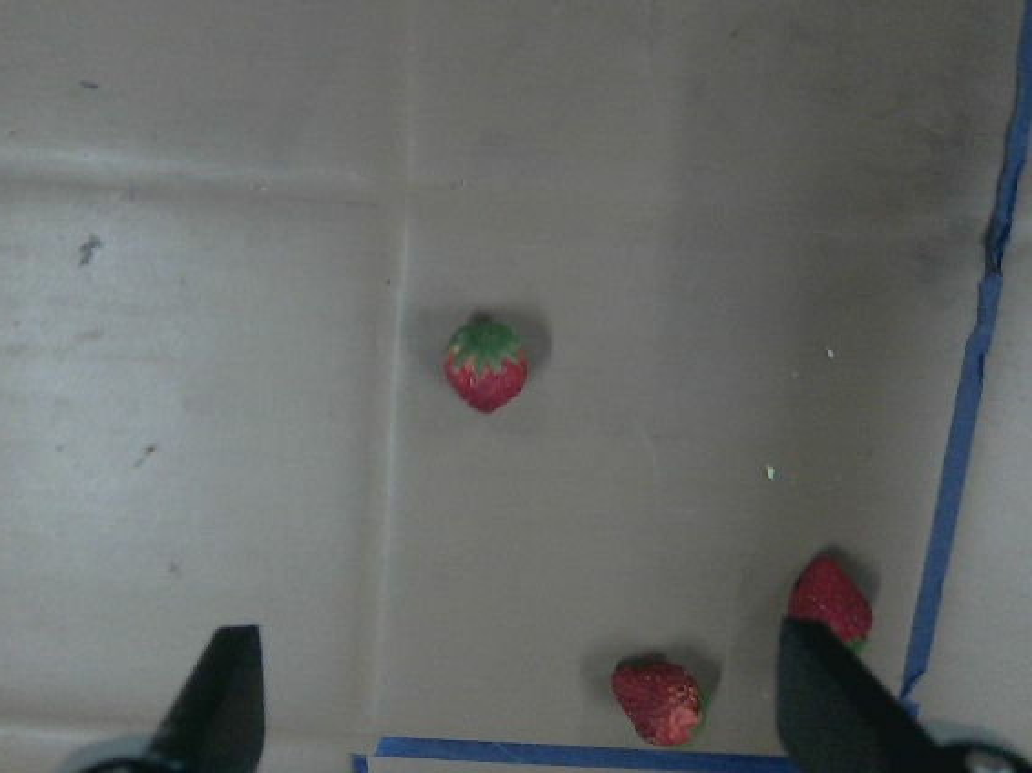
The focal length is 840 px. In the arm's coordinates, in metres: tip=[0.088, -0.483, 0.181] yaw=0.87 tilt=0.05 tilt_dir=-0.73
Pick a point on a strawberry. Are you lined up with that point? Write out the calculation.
Strawberry: pixel (487, 367)
Where the gripper would land: (484, 415)
Gap right in the image ≈ 0.001 m
Gap up in the image ≈ 0.024 m
Image right, in the arm's axes = (cos(yaw), sin(yaw)) = (cos(0.87), sin(0.87)) = (0.645, 0.764)
Image up, in the arm's axes = (-sin(yaw), cos(yaw)) = (-0.764, 0.645)
Move = gap right · image right + gap up · image up = 0.001 · (0.645, 0.764) + 0.024 · (-0.764, 0.645) = (-0.018, 0.016) m
Goal = tip + move = (0.088, -0.483) + (-0.018, 0.016) = (0.070, -0.467) m
Length of the move = √((-0.018)² + 0.016²) = 0.024 m
Lined up (within 0.02 m)? 0.024 ≥ 0.02, so no
